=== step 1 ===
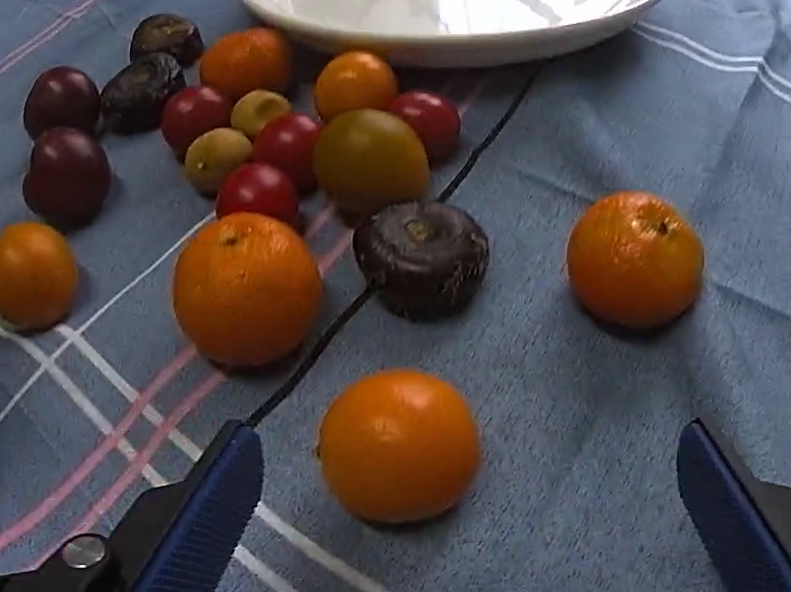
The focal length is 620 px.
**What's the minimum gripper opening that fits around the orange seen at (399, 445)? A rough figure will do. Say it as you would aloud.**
Four centimetres.

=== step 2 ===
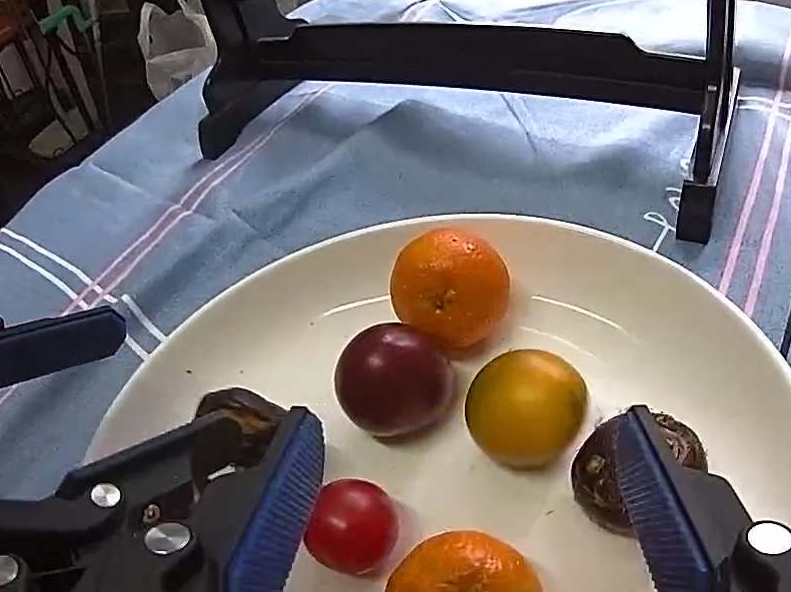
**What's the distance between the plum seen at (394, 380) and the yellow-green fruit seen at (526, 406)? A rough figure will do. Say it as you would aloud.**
Five centimetres.

